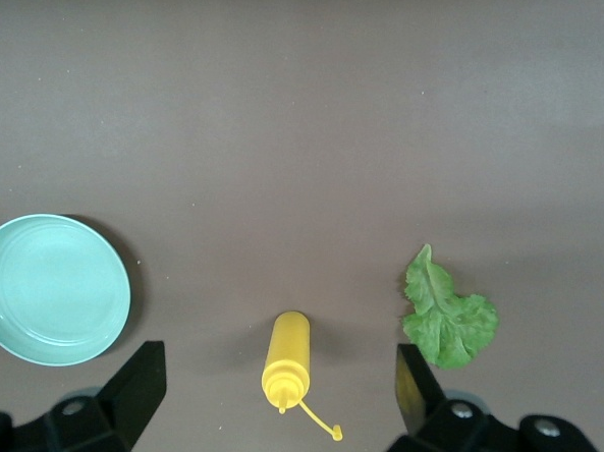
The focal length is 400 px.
**Question:** Left or right of the claw is the leaf at (x=451, y=327)? Answer in JSON.
**Answer:** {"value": "right"}

**Question:** How far must you still advance to be level with the leaf at (x=451, y=327)? In cm, please. Answer in JSON.
**Answer:** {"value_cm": 33.3}

**Question:** The distance from the gripper fingertips to the yellow bottle at (x=285, y=375) is what? In cm, please. Answer in JSON.
**Answer:** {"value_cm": 23.4}

